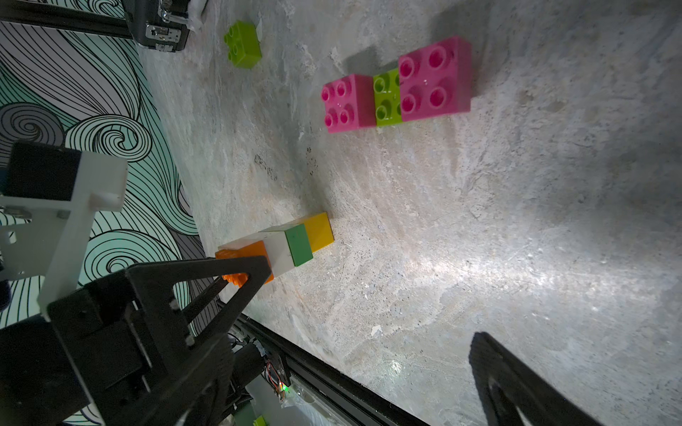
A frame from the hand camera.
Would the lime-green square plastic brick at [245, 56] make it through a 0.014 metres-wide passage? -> No
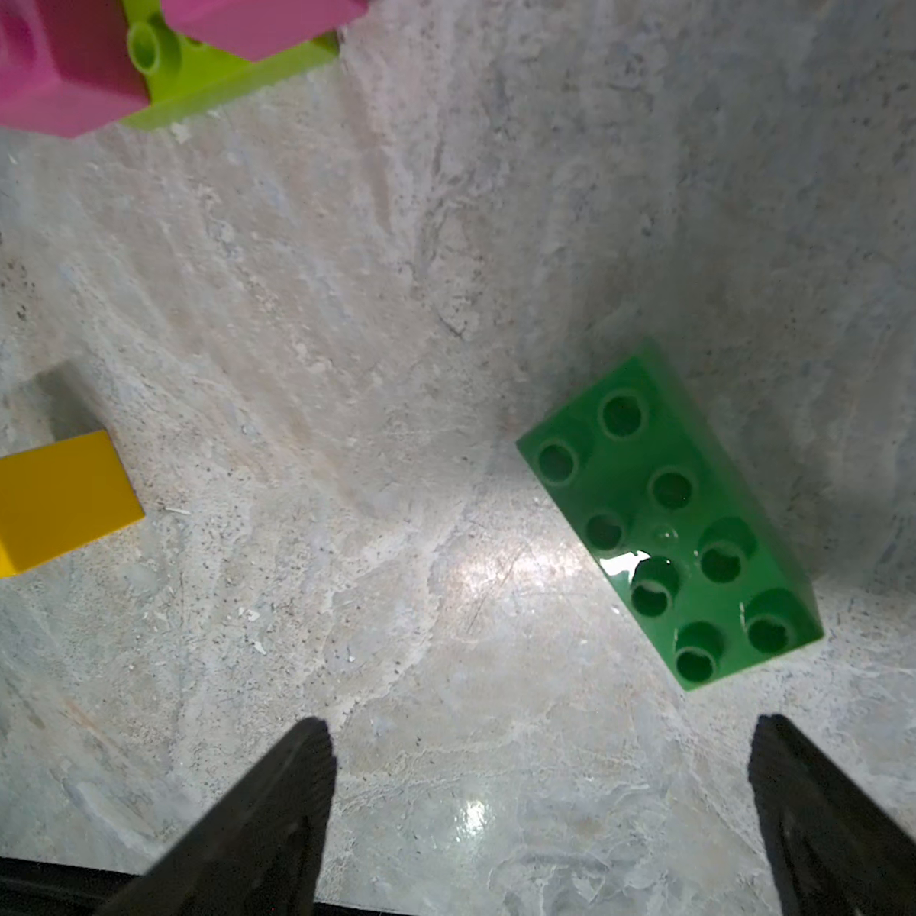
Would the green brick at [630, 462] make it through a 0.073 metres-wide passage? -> Yes
